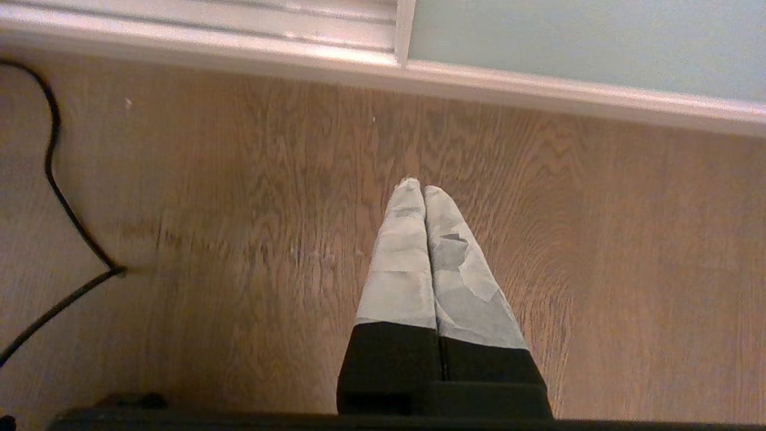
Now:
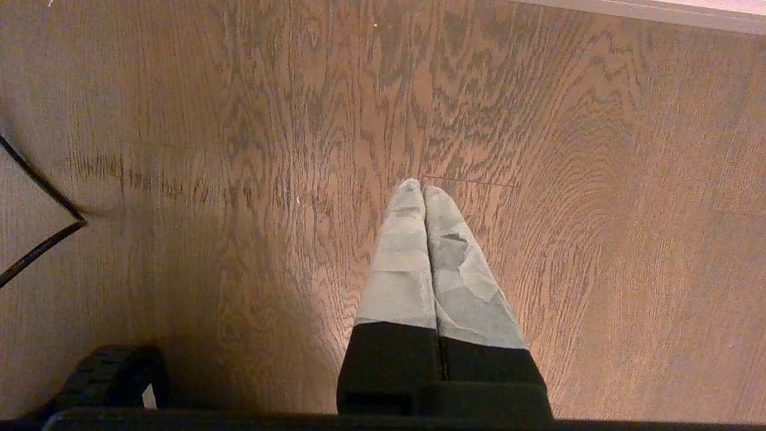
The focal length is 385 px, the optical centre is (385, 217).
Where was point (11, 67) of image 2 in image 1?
[87, 150]
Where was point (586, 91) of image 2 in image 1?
[542, 166]
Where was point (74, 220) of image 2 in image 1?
[108, 269]
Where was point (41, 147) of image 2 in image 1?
[96, 212]
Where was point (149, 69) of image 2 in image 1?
[194, 151]
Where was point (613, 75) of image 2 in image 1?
[560, 154]
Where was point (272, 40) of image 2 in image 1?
[293, 130]
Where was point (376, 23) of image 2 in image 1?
[374, 117]
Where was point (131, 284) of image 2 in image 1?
[151, 335]
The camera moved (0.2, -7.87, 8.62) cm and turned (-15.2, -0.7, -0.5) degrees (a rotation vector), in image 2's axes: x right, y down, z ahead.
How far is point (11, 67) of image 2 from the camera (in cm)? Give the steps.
Same point in image 1: (87, 150)
Lens distortion: small
With the camera's turn undone = (87, 150) rotated by (15.2, 0.7, 0.5) degrees = (70, 35)
Disparity in x = 70 - 11 = 59 px
Pixels from centre = 70 - 385 = -315 px
Depth = (focal length * move right - pixels from centre * move ahead) / disparity = (385 * 0.2 - (-315) * 8.62) / 59 = (77 - (-2715.3)) / 59 = 2792.3 / 59 = 47.3 cm
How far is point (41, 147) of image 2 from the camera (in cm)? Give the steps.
Same point in image 1: (96, 212)
Lens distortion: small
With the camera's turn undone = (96, 212) rotated by (15.2, 0.7, 0.5) degrees = (92, 105)
Disparity in x = 92 - 41 = 51 px
Pixels from centre = 92 - 385 = -293 px
Depth = (focal length * move right - pixels from centre * move ahead) / disparity = (385 * 0.2 - (-293) * 8.62) / 51 = (77 - (-2525.66)) / 51 = 2602.66 / 51 = 51.0 cm
